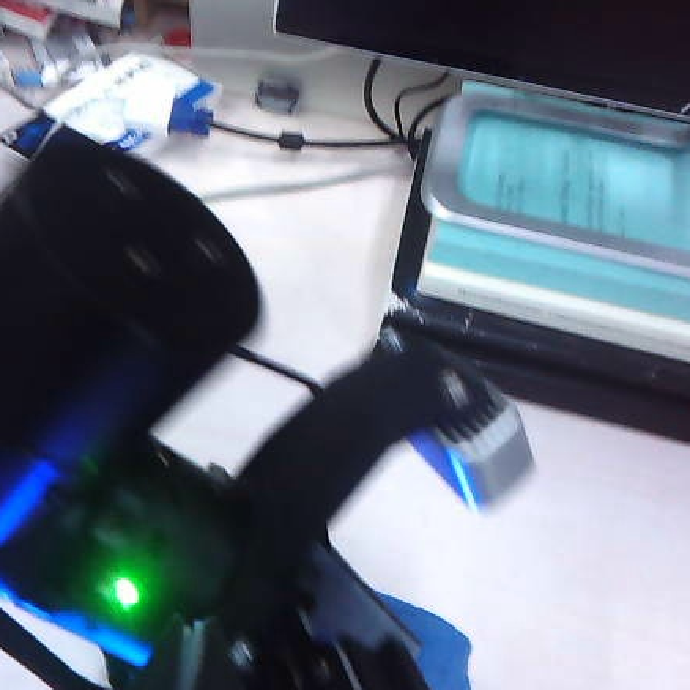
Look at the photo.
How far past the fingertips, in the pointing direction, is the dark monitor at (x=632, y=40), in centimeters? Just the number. 39.1
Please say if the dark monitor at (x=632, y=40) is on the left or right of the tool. right
